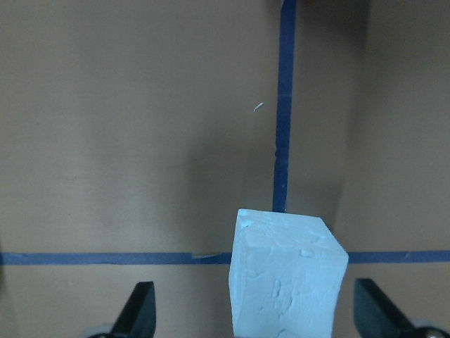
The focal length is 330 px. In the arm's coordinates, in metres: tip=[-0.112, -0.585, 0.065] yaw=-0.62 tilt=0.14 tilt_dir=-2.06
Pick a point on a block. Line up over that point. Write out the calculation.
Block: at (288, 267)
Spot straight below the gripper: (249, 269)
Offset right in the image ≈ 0.022 m
Offset up in the image ≈ 0.001 m
Image right, in the arm's axes = (cos(yaw), sin(yaw)) = (cos(-0.62), sin(-0.62)) = (0.814, -0.581)
Image up, in the arm's axes = (-sin(yaw), cos(yaw)) = (0.581, 0.814)
Move = offset right * image right + offset up * image up = 0.022 * (0.814, -0.581) + 0.001 * (0.581, 0.814) = (0.018, -0.012) m
Goal = tip + move = (-0.112, -0.585) + (0.018, -0.012) = (-0.094, -0.597) m
Distance to move = sqrt(0.018^2 + (-0.012)^2) = 0.022 m
Lined up already (within 0.02 m)? 0.022 >= 0.02, so no
